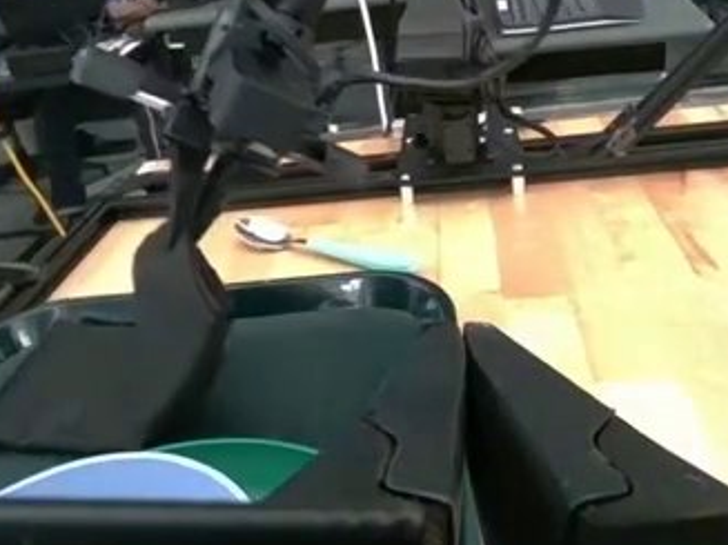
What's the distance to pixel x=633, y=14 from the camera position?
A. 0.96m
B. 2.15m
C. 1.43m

A

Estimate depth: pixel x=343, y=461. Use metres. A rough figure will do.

0.07m

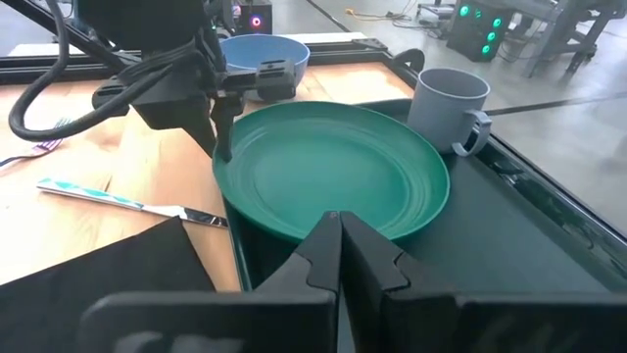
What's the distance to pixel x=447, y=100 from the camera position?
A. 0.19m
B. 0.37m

B

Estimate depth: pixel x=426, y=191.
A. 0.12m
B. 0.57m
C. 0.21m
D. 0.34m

D

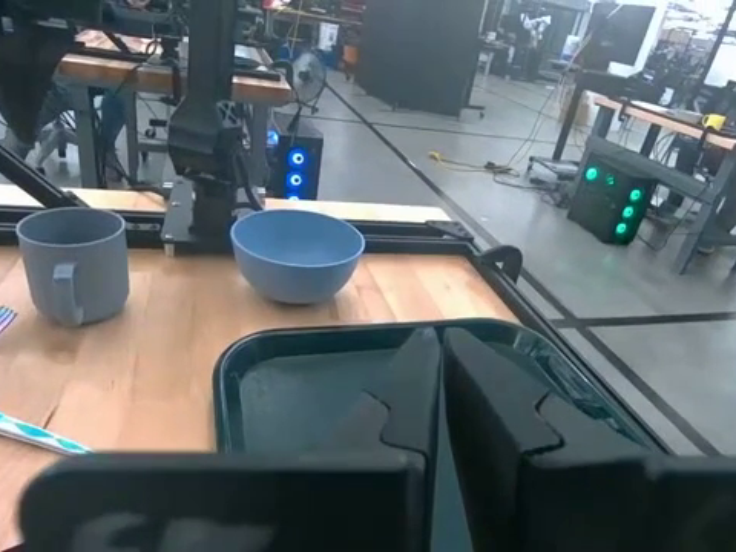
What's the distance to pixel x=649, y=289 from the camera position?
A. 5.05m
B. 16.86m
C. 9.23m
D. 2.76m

D

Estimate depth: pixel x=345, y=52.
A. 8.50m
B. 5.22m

B

